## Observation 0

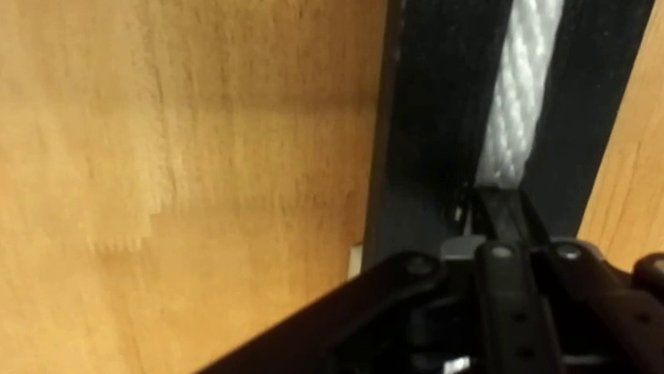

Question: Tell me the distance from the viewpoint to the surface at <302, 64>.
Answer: 19.6 centimeters

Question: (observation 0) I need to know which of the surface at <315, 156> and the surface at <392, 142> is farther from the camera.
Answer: The surface at <315, 156>

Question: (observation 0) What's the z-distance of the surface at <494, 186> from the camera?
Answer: 16.1 centimeters

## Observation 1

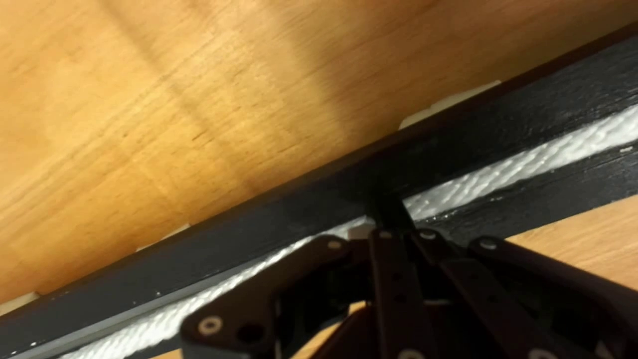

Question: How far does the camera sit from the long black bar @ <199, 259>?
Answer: 19.2 centimeters

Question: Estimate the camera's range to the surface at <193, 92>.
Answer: 21.0 centimeters

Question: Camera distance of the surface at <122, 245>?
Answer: 27.2 centimeters

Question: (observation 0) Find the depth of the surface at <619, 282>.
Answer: 11.3 centimeters

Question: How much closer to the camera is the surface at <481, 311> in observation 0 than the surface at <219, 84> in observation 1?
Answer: 10.8 centimeters

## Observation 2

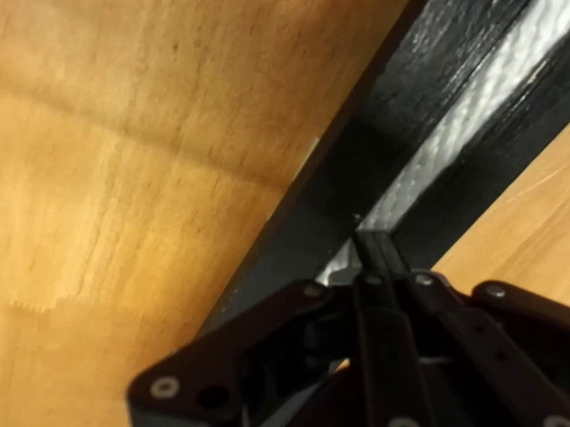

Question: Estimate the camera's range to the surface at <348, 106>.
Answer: 14.2 centimeters

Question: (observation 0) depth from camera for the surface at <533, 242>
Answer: 13.3 centimeters

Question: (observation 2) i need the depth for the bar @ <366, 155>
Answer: 14.5 centimeters

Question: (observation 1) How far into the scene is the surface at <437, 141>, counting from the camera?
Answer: 14.9 centimeters

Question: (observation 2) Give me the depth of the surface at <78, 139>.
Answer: 19.6 centimeters

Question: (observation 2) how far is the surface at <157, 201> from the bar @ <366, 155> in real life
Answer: 11.6 centimeters

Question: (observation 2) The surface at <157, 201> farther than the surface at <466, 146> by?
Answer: 7.3 centimeters

